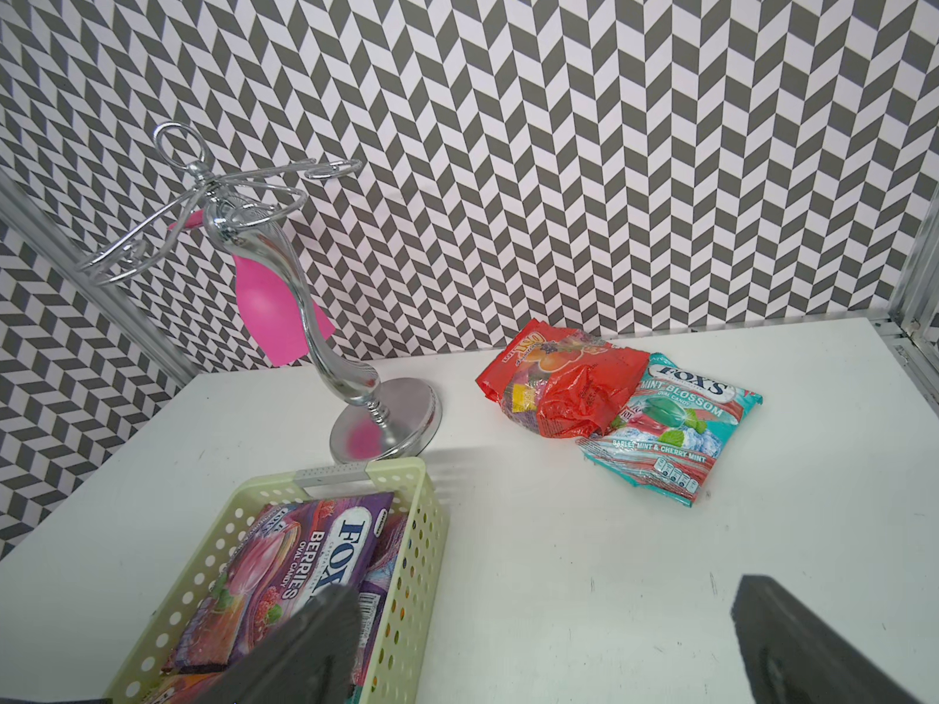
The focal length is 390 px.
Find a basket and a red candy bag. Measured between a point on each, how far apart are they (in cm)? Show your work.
Basket: at (397, 475), depth ≈ 36.5 cm
Red candy bag: at (561, 382), depth ≈ 43.4 cm
Gap in the image plane ≈ 17.9 cm
Depth gap = 43.4 − 36.5 = 6.9 cm
Distance = √(gap in the image plane² + depth gap²) = √(17.9² + 6.9²) = 19.2 cm
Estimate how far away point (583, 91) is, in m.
0.391
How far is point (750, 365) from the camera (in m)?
0.480
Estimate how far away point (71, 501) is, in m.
0.547
